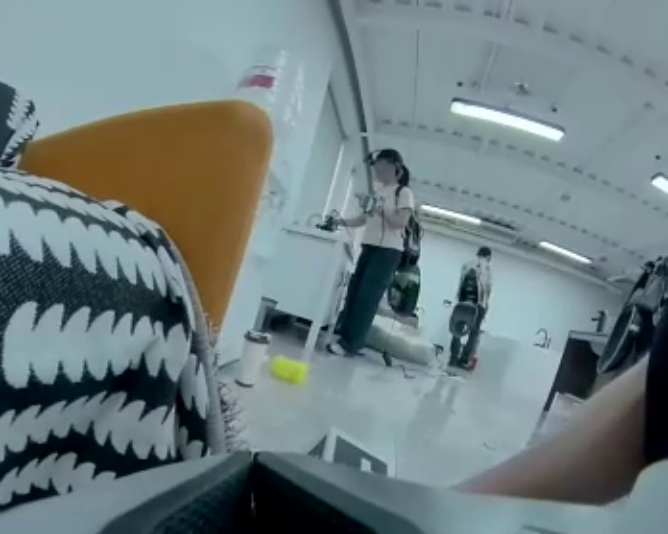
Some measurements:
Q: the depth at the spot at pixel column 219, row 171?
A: It's 11.5 in away.
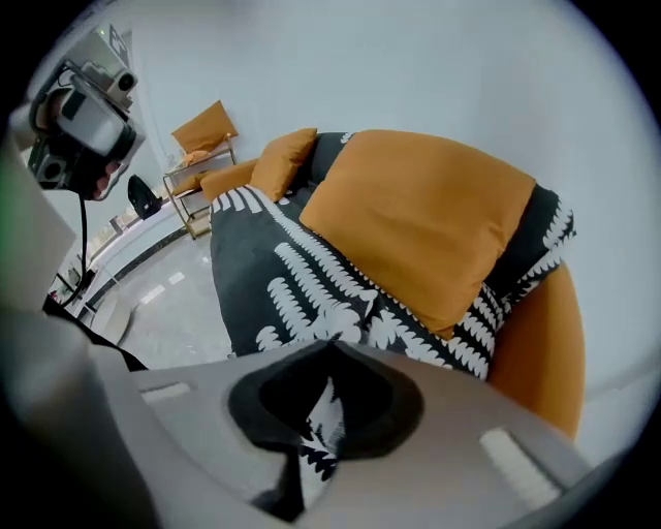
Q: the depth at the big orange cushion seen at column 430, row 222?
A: It's 10.4 in away.
